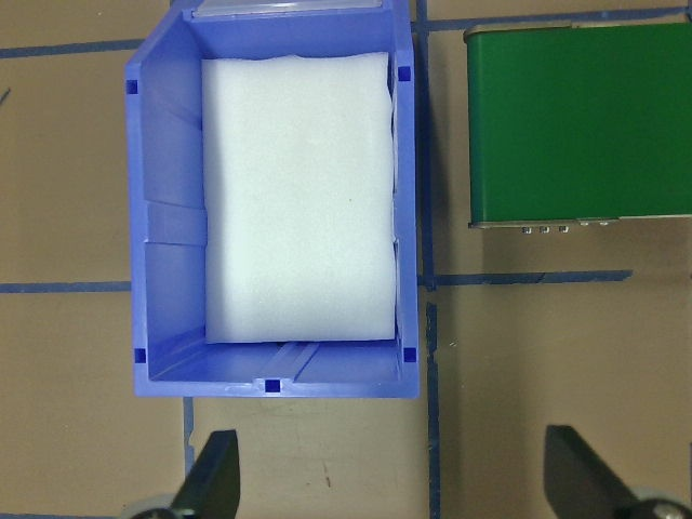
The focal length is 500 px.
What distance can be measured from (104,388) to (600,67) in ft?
1.742

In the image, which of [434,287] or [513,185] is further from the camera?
[434,287]

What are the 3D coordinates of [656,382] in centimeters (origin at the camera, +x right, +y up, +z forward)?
(27.8, -11.1, 45.2)

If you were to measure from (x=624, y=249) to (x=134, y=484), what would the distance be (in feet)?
1.710

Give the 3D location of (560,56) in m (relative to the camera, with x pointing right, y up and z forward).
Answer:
(0.163, 0.157, 0.386)

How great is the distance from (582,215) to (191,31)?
353 mm

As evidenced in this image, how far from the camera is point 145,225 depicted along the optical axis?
0.351 m

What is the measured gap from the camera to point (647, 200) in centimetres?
38.3

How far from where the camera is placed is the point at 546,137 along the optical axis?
388 millimetres

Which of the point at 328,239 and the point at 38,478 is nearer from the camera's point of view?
the point at 328,239

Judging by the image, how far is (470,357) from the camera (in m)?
0.466

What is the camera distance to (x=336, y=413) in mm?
479

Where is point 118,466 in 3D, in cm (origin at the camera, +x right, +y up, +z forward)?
(-23.2, -20.7, 50.0)

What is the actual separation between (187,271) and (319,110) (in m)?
0.180

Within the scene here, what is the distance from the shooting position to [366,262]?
0.441 metres

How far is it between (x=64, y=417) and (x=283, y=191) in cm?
32.3

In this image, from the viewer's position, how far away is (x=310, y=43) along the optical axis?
0.433 meters

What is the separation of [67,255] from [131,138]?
213 millimetres

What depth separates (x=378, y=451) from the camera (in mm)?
476

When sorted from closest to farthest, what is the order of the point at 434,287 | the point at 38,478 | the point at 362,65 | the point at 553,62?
the point at 553,62 < the point at 362,65 < the point at 434,287 < the point at 38,478

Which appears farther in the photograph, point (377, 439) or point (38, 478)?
point (38, 478)

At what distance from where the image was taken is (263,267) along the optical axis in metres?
0.447

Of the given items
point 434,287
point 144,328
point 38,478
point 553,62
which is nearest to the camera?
point 144,328
